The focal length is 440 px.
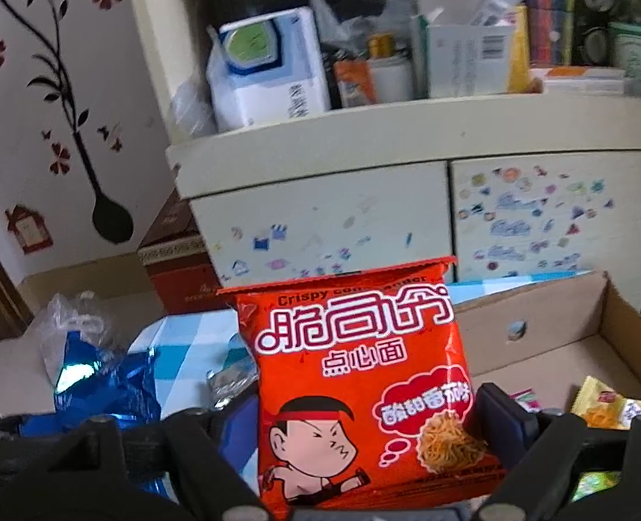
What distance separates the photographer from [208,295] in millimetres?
730

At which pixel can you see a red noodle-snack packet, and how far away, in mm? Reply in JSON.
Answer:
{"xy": [362, 391], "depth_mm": 119}

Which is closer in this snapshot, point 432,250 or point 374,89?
point 374,89

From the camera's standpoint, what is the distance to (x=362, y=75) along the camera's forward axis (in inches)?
14.66

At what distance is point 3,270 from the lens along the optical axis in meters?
1.071

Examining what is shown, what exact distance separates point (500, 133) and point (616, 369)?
0.236 meters

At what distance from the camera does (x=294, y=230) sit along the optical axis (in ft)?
1.466

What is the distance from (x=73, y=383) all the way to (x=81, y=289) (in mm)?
1110

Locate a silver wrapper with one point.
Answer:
(230, 379)

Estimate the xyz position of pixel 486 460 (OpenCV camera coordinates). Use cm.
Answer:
(4.5, 5.5, 10.5)

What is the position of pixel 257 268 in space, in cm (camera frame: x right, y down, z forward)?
(-6.9, 0.8, 47.8)

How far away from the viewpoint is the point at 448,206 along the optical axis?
1.359 feet

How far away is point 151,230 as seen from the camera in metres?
0.728

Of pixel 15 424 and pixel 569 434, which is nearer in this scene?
pixel 569 434

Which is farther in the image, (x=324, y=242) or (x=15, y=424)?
(x=324, y=242)

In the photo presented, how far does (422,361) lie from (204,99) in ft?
1.309

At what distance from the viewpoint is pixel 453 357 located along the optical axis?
12.2 cm

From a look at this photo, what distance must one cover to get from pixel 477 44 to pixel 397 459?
0.333m

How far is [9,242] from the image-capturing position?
1101mm
